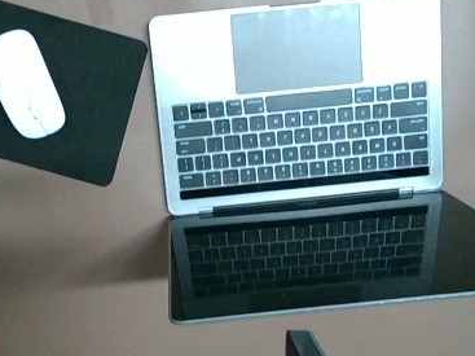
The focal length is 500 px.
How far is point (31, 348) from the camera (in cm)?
57.2
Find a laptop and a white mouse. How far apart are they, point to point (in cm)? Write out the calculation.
Laptop: pixel (295, 106), depth ≈ 53.0 cm
White mouse: pixel (20, 77), depth ≈ 50.7 cm
Offset across the image ≈ 28.6 cm
Depth offset = 53.0 − 50.7 = 2.3 cm
Total distance = √(offset across the image² + depth offset²) = √(28.6² + 2.3²) = 28.7 cm
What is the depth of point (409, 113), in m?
0.533
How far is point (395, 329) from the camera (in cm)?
57.4
